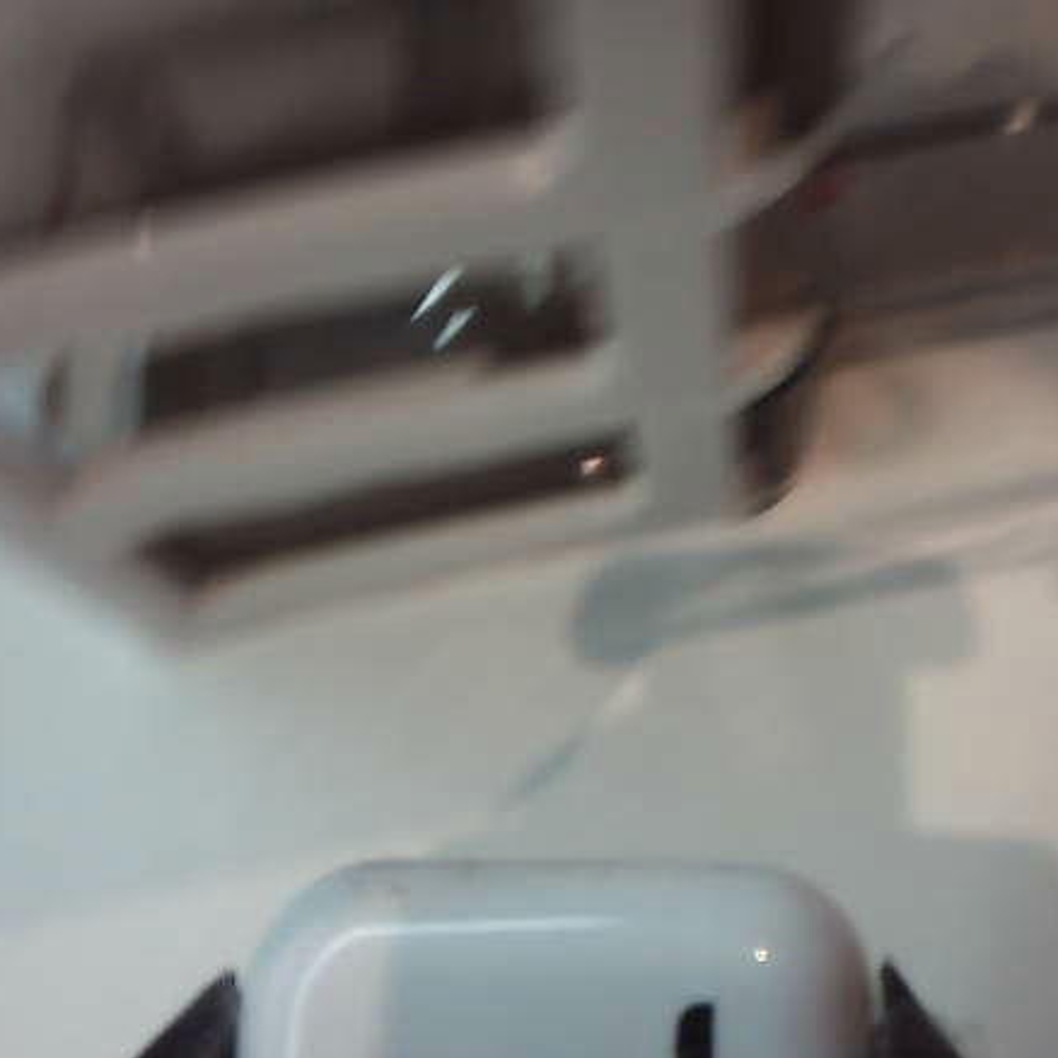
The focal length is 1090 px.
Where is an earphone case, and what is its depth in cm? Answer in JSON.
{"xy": [551, 1018], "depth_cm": 8.3}
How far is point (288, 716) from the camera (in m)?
0.241
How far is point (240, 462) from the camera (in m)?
0.194
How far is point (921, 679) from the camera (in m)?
0.230
